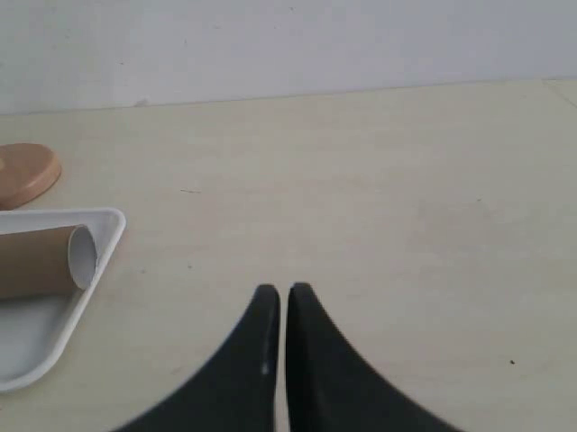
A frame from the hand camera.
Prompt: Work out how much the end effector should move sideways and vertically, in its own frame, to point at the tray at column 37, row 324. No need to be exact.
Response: Left 183 mm and down 132 mm

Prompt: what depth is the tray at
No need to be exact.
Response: 333 mm

